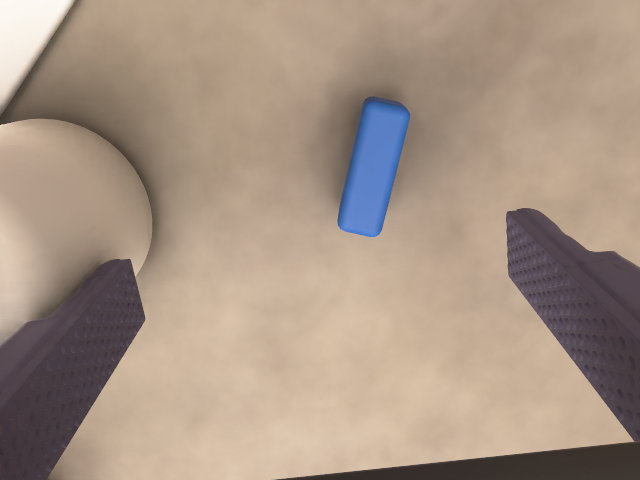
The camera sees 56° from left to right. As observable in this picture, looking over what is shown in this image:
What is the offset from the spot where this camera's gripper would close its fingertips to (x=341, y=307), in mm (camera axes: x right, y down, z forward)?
(10, 22, 72)

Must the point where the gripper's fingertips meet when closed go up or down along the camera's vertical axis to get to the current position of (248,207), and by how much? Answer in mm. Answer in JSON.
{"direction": "up", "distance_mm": 24}

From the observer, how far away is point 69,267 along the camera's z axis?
0.600ft

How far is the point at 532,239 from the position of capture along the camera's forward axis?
17.6 cm

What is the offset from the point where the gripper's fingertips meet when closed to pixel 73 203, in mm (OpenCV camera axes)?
(-81, -21, -10)

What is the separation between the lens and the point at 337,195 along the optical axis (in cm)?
26.4

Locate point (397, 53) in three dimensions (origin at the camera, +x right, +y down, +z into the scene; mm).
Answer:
(32, -76, 246)

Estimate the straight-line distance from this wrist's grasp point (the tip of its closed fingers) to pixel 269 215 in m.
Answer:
0.067

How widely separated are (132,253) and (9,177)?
68mm

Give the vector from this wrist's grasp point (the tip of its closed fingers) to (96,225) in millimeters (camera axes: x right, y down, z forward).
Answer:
(-77, -14, -1)

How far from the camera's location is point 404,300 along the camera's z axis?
27.9 centimetres

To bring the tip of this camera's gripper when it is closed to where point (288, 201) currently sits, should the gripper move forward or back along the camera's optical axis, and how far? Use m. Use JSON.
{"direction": "forward", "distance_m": 0.058}

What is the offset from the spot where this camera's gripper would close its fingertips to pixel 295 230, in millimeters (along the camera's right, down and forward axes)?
(-11, -14, 62)

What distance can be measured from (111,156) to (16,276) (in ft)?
0.304

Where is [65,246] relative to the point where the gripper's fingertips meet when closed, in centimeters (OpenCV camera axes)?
(-7.8, -0.7, -2.5)

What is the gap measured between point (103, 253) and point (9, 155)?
4.3 cm

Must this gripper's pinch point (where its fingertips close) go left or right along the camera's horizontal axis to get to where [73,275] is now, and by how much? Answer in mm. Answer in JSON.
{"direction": "left", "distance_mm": 76}

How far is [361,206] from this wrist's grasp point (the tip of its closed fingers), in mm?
35

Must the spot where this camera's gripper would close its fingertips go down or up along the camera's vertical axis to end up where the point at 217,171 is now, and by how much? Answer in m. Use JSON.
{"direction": "up", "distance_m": 0.039}

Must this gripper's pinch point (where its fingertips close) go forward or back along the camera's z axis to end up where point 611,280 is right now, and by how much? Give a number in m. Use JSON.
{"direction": "back", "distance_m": 0.068}
